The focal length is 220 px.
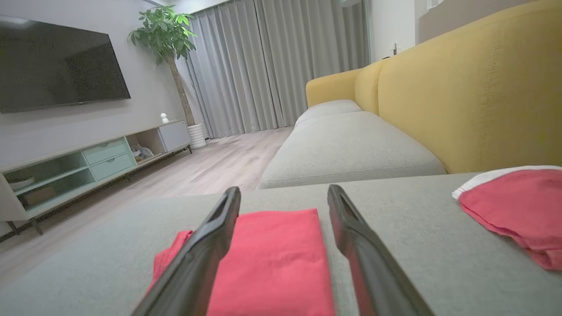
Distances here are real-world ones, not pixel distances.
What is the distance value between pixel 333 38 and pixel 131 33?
2.709m

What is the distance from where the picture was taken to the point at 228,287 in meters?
0.219

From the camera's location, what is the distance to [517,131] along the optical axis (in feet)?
1.490

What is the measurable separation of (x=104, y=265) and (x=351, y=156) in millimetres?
637

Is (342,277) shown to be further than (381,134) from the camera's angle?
No

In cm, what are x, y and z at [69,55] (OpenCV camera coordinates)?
(-192.7, -109.1, 186.7)

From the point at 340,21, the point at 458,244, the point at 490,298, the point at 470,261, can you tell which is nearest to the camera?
the point at 490,298

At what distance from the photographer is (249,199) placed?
1.548ft

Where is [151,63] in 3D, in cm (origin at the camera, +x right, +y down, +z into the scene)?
(-177.0, -152.9, 290.7)

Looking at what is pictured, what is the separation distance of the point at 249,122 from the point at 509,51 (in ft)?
12.095

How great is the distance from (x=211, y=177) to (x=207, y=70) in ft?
8.466

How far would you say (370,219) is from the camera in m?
0.313

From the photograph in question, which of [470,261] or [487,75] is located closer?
[470,261]

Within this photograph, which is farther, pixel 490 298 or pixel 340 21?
pixel 340 21

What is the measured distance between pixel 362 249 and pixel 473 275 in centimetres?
22.2

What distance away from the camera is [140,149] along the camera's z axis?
249.9 cm

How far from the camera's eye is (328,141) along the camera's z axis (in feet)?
2.709

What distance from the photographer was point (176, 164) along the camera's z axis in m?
2.647

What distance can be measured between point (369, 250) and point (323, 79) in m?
3.042

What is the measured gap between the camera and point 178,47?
2912 mm

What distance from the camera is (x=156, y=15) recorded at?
2692mm

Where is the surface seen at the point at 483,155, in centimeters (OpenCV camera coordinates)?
(48.2, -4.8, 50.2)

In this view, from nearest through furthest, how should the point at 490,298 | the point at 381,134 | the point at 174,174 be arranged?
1. the point at 490,298
2. the point at 381,134
3. the point at 174,174
